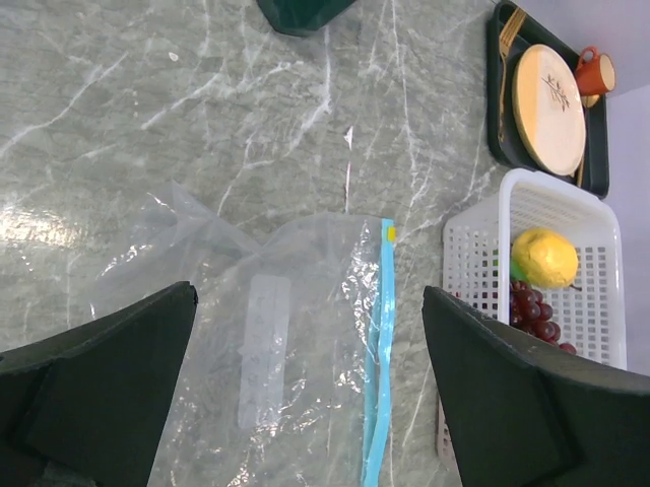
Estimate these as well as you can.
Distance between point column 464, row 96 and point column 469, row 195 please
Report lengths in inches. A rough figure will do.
approx. 5 in
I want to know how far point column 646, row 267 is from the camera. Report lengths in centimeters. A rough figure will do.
approx. 71 cm
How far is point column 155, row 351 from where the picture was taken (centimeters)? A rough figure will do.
approx. 12 cm
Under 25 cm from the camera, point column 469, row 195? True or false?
false
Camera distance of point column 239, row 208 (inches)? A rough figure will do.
approx. 13 in
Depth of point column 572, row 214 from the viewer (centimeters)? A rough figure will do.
approx. 48 cm
